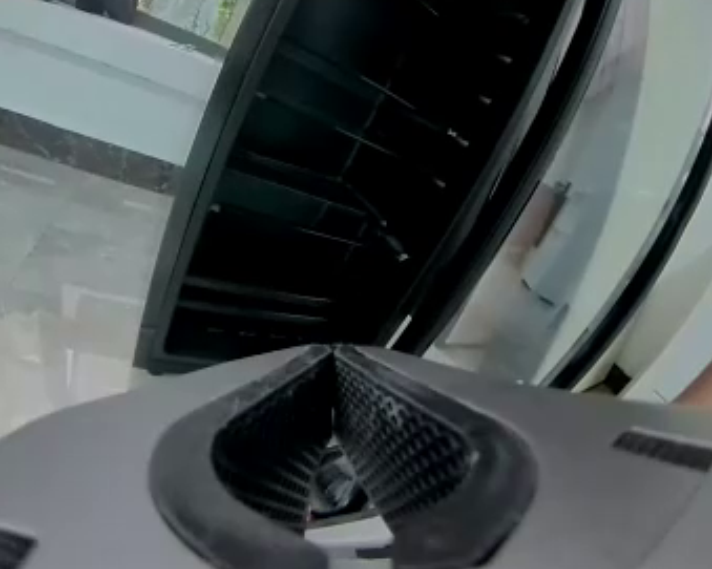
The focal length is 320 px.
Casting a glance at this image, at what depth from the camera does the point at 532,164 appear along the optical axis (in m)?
0.374

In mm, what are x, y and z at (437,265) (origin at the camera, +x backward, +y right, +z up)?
(-470, 121, 25)

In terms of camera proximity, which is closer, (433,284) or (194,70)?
(433,284)

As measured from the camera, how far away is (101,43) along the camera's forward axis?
452mm

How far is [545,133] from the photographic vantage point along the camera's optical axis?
0.355 meters

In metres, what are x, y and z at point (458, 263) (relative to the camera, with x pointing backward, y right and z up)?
(-0.464, 0.152, 0.027)

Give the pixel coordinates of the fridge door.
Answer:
[683, 85]

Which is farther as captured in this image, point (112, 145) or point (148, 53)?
point (112, 145)

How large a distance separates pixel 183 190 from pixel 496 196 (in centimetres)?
39.1

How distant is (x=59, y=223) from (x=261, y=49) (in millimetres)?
609

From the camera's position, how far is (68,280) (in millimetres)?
435

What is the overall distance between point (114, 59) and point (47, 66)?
6.95 inches

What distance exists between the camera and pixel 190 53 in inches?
22.40

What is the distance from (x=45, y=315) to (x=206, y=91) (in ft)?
2.007

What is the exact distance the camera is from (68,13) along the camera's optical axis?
1.219 feet

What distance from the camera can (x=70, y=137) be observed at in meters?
0.561

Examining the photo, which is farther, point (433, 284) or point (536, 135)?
point (433, 284)

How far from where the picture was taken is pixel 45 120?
502 mm
